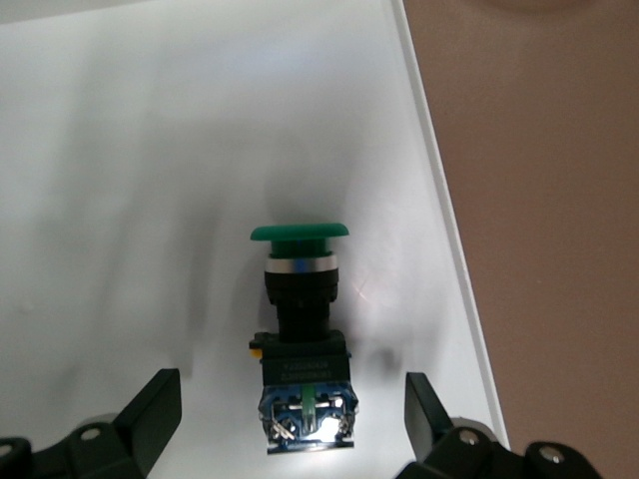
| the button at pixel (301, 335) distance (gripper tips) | 1 inch. |
